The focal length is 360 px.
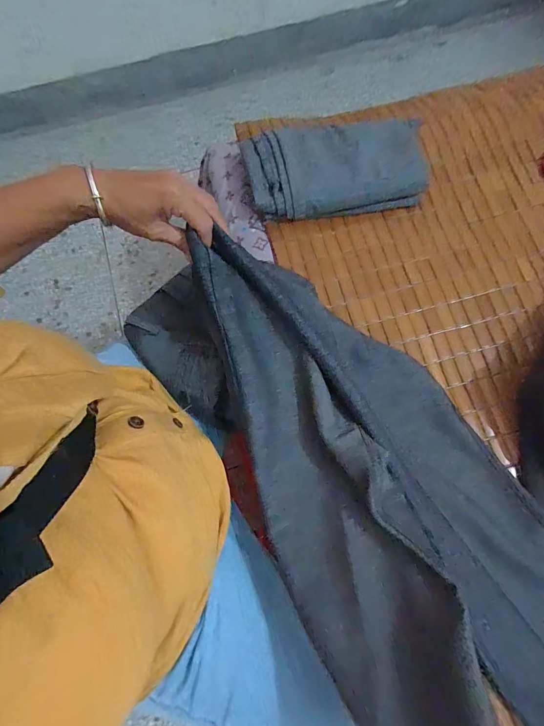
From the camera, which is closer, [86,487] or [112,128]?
[86,487]

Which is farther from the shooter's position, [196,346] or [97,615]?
[196,346]

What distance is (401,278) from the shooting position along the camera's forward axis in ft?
1.869

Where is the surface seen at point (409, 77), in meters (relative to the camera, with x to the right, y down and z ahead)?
(0.572, -1.184, 1.503)

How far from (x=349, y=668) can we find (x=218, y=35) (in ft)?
5.363

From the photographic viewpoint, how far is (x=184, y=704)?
1.170 ft

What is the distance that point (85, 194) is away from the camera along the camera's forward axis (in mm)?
321

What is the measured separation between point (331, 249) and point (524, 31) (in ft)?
5.723

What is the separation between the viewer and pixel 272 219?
576 millimetres

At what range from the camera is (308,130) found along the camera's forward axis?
59.5 centimetres

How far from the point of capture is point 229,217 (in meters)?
0.597

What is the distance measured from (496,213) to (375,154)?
8.83 inches

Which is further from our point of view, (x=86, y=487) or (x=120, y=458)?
(x=120, y=458)

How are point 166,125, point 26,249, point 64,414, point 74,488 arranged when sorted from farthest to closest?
point 166,125 → point 26,249 → point 74,488 → point 64,414

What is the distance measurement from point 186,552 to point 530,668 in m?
0.429

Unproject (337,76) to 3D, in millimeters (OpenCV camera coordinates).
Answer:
(255, -1122, 1419)

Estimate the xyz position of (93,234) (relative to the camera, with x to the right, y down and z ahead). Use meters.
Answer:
(-0.554, -0.400, 1.125)

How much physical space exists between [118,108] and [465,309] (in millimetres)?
1372

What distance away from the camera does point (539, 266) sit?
0.568 m

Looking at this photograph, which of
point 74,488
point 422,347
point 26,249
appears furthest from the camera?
point 422,347

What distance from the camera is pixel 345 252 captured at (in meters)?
0.579

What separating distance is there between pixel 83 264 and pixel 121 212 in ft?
3.011

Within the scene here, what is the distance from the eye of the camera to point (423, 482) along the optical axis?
48.2cm
